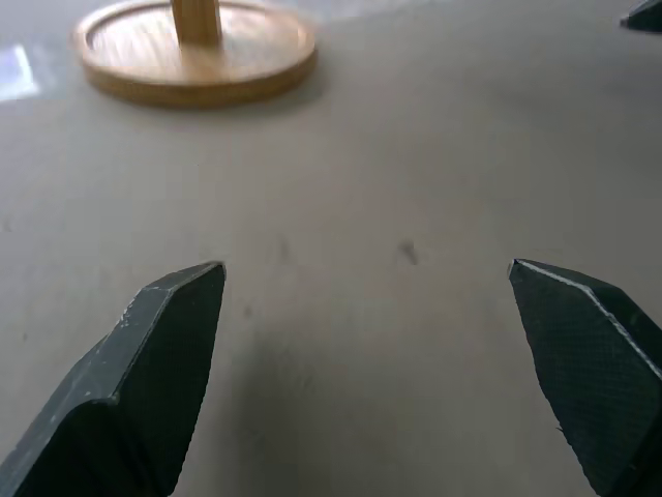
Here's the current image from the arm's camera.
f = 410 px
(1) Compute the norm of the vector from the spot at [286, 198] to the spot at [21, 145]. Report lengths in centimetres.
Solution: They're about 12 centimetres apart.
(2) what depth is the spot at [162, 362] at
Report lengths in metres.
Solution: The spot at [162, 362] sits about 0.07 metres away.
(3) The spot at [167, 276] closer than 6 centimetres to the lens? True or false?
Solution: false
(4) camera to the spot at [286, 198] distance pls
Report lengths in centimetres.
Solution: 15 centimetres from the camera.
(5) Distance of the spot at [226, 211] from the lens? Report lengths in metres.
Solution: I'd estimate 0.15 metres.
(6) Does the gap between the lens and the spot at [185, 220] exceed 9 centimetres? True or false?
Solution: true
